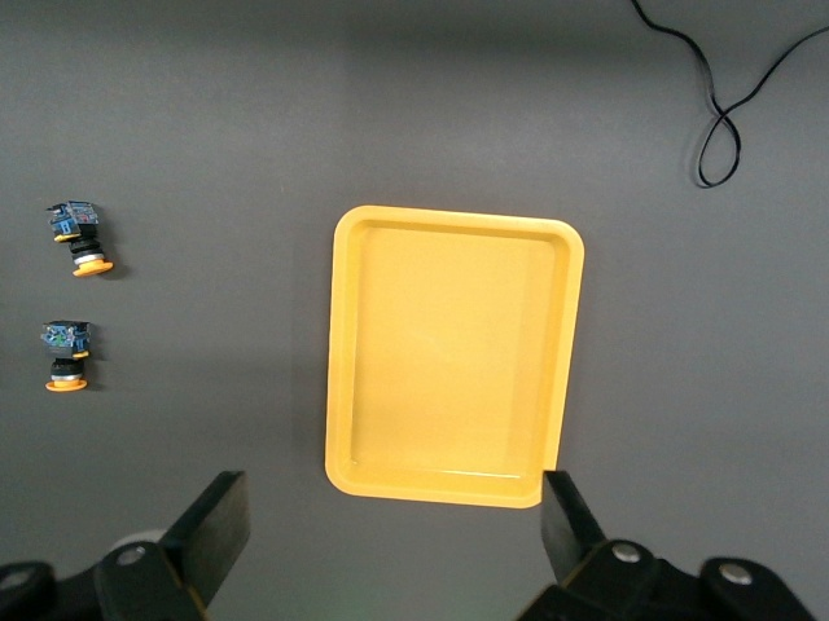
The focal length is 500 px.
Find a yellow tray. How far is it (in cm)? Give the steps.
Pixel: (454, 304)
Edge pixels: (439, 501), (461, 214)
Apparent size = sqrt((461 - 439)**2 + (501 - 214)**2) = 288 px
True size ~ 33.1 cm
Distance from the camera = focal length * true size / apparent size = 500 * 33.1 / 288 = 57.5 cm
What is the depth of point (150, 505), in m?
0.627
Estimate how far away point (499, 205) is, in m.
0.546
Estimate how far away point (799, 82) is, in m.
0.514
